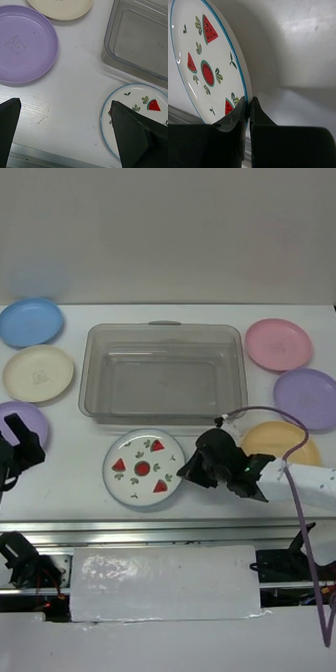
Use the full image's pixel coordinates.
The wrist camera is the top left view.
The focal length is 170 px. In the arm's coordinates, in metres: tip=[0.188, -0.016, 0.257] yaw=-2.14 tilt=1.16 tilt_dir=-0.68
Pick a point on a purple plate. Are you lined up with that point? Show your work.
Purple plate: at (14, 43)
Spot straight below the gripper: (41, 120)
Error right in the picture ≈ -0.075 m
Error up in the picture ≈ 0.181 m
Picture right, in the arm's axes = (cos(yaw), sin(yaw)) = (cos(-2.14), sin(-2.14)) = (-0.539, -0.842)
Picture up, in the arm's axes = (-sin(yaw), cos(yaw)) = (0.842, -0.539)
Move = error right × picture right + error up × picture up = -0.075 × (-0.539, -0.842) + 0.181 × (0.842, -0.539) = (0.193, -0.034) m
New position = tip + move = (0.188, -0.016) + (0.193, -0.034) = (0.381, -0.050) m
Length of the move = √(0.193² + (-0.034)²) = 0.196 m
Lined up (within 0.02 m)? 0.196 ≥ 0.02, so no
